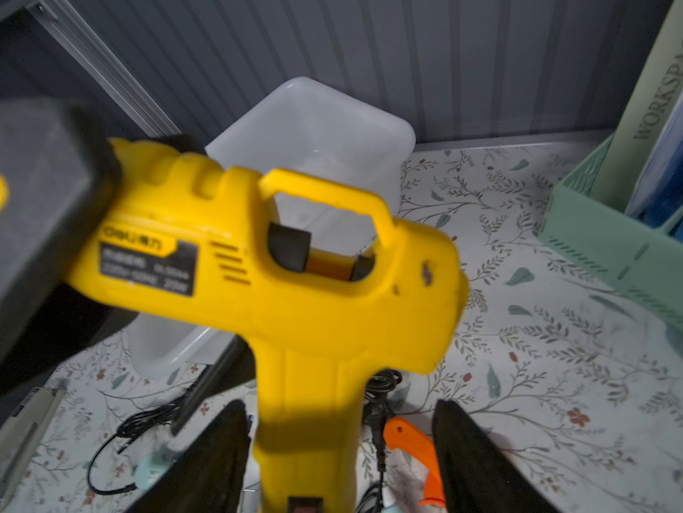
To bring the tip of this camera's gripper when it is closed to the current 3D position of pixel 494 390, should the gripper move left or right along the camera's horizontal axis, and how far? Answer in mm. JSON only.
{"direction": "right", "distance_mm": 152}

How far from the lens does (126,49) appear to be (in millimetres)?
577

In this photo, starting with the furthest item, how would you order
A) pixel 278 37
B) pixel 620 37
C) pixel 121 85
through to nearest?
1. pixel 121 85
2. pixel 278 37
3. pixel 620 37

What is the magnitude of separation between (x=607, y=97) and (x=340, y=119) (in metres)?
0.372

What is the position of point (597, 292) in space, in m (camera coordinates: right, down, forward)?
(0.269, 0.035, 0.298)

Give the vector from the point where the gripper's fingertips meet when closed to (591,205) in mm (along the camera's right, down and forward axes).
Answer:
(226, -92, 161)

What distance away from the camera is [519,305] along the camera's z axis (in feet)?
1.046

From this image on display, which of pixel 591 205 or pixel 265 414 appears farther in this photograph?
pixel 591 205

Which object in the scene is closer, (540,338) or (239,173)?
(239,173)

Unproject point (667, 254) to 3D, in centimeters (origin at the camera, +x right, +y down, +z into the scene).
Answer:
(26.3, -0.1, 22.7)

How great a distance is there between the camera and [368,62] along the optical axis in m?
0.456

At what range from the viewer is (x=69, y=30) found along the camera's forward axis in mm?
542

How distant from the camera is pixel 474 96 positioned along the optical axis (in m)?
0.443

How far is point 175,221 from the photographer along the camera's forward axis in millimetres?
65

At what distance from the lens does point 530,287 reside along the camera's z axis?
323 millimetres

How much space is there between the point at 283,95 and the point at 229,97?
0.163m

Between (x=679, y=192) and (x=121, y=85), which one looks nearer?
(x=679, y=192)

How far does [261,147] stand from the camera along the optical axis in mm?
545

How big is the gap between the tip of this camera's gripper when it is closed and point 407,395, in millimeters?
249

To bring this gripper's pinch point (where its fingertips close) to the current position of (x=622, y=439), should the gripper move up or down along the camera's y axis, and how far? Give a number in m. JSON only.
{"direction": "down", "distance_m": 0.095}

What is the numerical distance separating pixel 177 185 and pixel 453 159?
1.525ft

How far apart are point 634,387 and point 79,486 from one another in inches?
26.00

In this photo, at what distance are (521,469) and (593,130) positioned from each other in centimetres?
44.4

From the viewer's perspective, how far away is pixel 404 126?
13.70 inches

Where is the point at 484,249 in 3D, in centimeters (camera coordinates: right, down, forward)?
(18.3, -0.8, 36.4)

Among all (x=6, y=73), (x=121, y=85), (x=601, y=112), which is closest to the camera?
(x=601, y=112)

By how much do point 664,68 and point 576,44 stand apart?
0.180 meters
